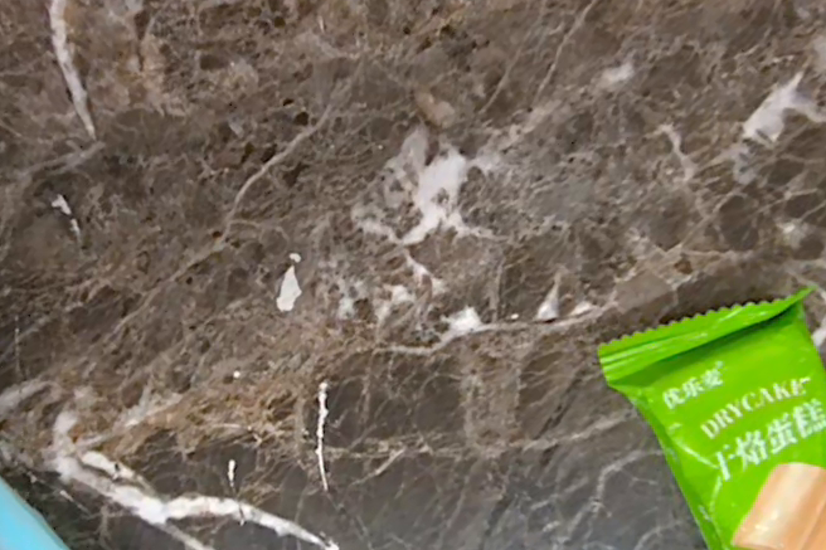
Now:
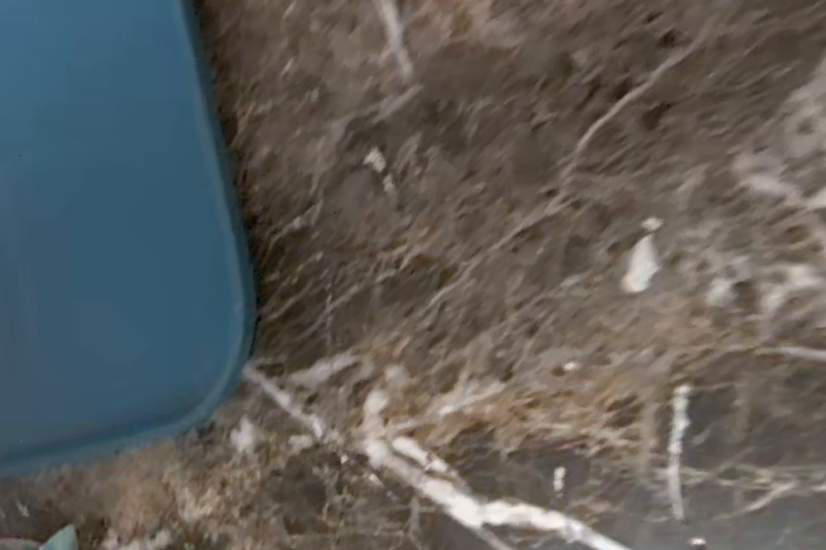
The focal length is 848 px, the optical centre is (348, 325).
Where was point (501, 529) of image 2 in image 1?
[184, 521]
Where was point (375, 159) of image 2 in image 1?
[62, 204]
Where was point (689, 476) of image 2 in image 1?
[331, 453]
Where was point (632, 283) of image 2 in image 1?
[283, 304]
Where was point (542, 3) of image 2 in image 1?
[204, 83]
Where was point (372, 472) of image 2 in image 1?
[61, 488]
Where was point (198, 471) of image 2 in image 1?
out of view
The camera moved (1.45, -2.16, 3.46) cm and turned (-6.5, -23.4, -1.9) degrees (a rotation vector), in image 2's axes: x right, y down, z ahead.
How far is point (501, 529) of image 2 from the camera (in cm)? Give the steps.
Match in image 1: (184, 521)
Lens distortion: small, but non-square pixels can throw off triangulation
Depth by eye ≈ 20.1 cm
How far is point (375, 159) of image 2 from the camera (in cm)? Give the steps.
Match in image 1: (62, 204)
Lens distortion: small, but non-square pixels can throw off triangulation
Depth by eye ≈ 20.7 cm
